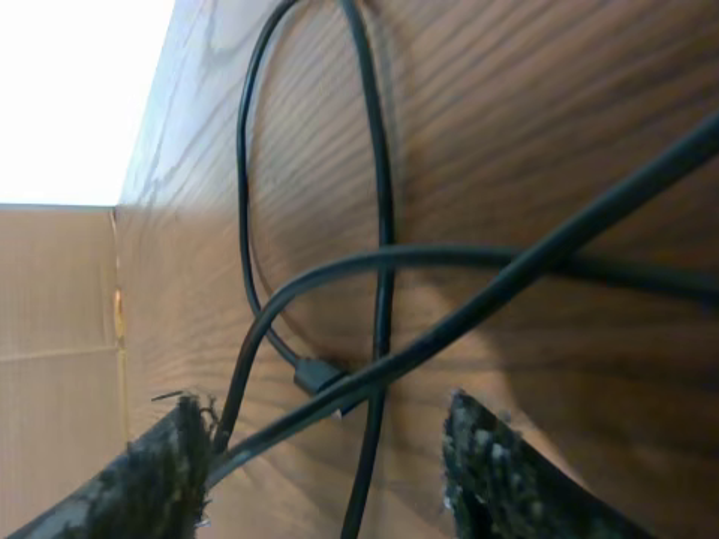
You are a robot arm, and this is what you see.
(1) depth from camera for the point at (441, 434)
1. 6.1 cm
2. 18.9 cm
3. 12.9 cm
4. 8.9 cm
Solution: 3
(2) camera to the point at (554, 478) longer than camera to the point at (36, 336)?
1. No
2. Yes
Solution: 1
(3) What is the depth value of the point at (586, 291)?
1. 38.1 cm
2. 9.5 cm
3. 4.7 cm
4. 19.0 cm
Solution: 2
(4) depth from camera for the point at (493, 306)
1. 10.9 cm
2. 22.5 cm
3. 96.4 cm
4. 46.6 cm
Solution: 1
(5) So how far is the point at (586, 291) from the point at (679, 443)?
1. 0.6 cm
2. 1.0 cm
3. 2.8 cm
4. 1.7 cm
Solution: 3
